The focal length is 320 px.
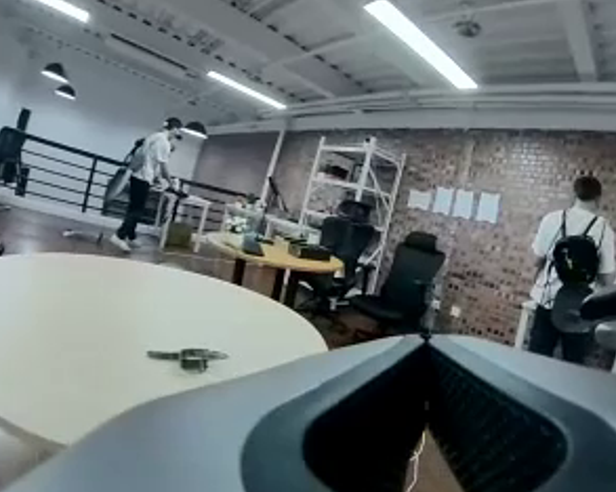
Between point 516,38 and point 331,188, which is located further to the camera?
point 331,188

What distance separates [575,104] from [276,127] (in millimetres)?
3201

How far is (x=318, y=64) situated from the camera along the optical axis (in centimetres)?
298.6

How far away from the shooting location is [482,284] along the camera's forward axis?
1.94 meters

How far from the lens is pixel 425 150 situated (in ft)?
8.25

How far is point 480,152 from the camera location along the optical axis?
82.31 inches

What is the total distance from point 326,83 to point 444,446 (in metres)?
3.47

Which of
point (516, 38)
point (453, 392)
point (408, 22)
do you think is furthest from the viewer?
point (516, 38)

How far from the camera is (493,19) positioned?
140.6cm

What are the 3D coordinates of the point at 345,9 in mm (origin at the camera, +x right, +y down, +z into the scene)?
(130, -1435, 1655)

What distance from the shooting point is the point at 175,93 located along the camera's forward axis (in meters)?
4.15

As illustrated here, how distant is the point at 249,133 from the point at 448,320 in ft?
10.82

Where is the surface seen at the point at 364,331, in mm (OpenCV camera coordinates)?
(331, 538, 1997)

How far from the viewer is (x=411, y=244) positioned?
197.2 centimetres

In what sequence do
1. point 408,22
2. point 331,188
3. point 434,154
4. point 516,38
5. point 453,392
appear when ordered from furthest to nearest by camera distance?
point 331,188
point 434,154
point 516,38
point 408,22
point 453,392

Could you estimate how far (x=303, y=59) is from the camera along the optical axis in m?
2.92

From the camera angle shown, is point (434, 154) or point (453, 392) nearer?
point (453, 392)

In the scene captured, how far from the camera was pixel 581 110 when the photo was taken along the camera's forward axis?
4.872 ft

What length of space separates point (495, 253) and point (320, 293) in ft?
3.93

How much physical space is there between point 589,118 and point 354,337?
218.2 centimetres

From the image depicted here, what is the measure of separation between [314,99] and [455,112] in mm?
1867

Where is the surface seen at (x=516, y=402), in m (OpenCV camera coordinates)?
(0.045, 0.040, 0.062)
